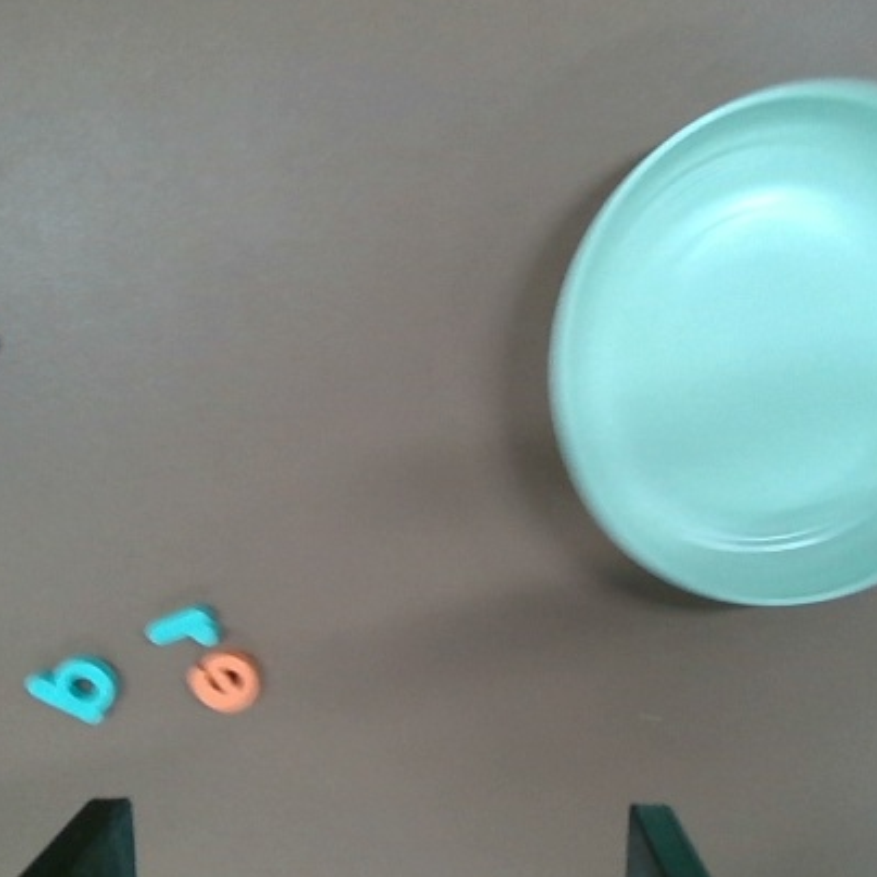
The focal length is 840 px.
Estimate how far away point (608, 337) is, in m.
0.330
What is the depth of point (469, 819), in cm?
38.5
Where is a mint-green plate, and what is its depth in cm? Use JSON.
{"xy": [802, 320], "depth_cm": 33.9}
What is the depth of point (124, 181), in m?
0.314
